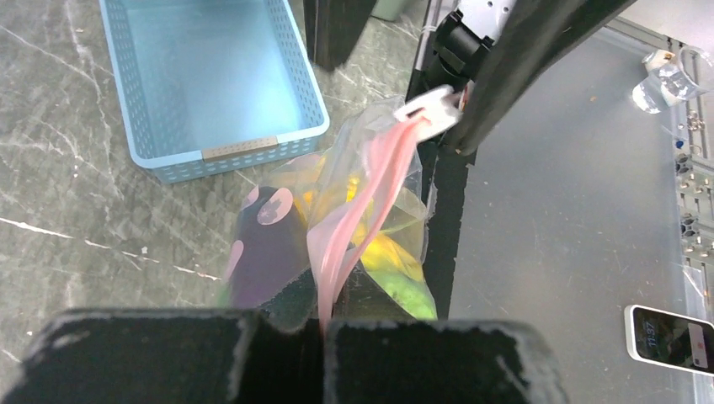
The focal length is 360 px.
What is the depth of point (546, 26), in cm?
7.1
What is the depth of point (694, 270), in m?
0.58
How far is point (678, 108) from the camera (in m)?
0.70
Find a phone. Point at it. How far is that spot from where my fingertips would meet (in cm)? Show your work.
Where the fingertips would meet: at (341, 247), depth ≈ 14.9 cm
Phone: at (669, 337), depth ≈ 51.9 cm
Forward = object depth − fingertip depth = 51.9 − 14.9 = 37.0 cm
Right of the fingertips ≈ 45.9 cm
Down from the fingertips ≈ 17.4 cm
Total distance = √(forward² + right² + down²) = √(37.0² + 45.9² + 17.4²) = 61.5 cm
